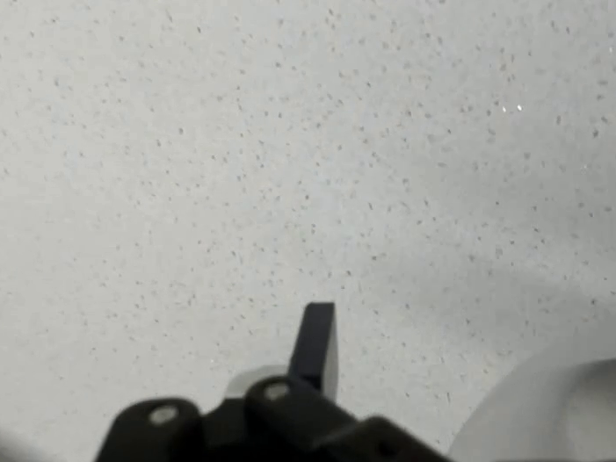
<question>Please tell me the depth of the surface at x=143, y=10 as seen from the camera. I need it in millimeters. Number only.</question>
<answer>381</answer>
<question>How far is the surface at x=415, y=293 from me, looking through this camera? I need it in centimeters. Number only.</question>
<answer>35.8</answer>
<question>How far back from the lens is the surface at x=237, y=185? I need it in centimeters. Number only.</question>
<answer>39.2</answer>
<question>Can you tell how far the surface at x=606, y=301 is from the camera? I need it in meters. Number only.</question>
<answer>0.306</answer>
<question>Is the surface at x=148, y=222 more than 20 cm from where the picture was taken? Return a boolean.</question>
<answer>true</answer>
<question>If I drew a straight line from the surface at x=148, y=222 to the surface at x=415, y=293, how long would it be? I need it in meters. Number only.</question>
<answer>0.186</answer>
